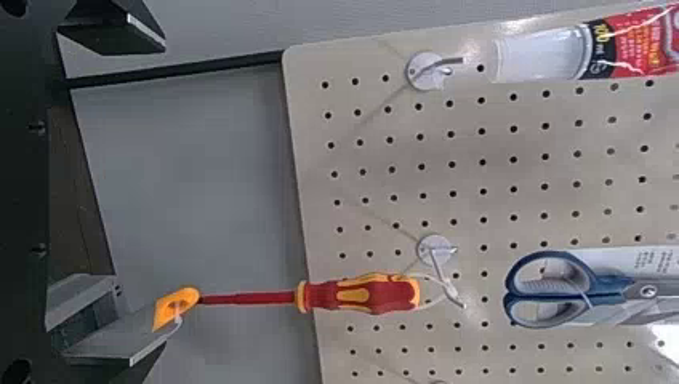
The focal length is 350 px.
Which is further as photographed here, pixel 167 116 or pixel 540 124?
pixel 167 116

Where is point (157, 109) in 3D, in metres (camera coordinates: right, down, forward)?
(-0.203, -0.096, 0.382)

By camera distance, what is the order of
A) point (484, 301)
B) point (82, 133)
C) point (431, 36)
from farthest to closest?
point (82, 133)
point (484, 301)
point (431, 36)

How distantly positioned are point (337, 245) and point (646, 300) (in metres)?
0.259

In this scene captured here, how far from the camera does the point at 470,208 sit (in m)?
0.343

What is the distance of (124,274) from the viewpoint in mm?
435

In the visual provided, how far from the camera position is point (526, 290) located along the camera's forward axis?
262 mm

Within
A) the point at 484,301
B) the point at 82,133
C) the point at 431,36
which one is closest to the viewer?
the point at 431,36

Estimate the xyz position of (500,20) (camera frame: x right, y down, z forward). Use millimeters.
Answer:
(142, -159, 310)

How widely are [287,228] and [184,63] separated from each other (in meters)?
0.203

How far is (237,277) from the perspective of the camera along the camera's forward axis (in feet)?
1.370

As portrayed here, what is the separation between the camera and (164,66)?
0.354 meters

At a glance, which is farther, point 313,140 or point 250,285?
point 250,285

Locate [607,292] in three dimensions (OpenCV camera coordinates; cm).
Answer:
(19.7, 7.1, 25.6)

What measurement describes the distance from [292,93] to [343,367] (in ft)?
1.004

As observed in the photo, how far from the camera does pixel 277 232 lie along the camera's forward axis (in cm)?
40.0

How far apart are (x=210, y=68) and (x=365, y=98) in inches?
6.26

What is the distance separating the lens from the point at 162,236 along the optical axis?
416 millimetres

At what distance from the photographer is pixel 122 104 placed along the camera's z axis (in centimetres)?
38.6

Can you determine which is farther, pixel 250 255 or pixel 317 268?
pixel 250 255

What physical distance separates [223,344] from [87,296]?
25.6 cm

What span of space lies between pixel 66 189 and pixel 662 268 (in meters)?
0.559

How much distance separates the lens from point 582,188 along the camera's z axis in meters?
0.328
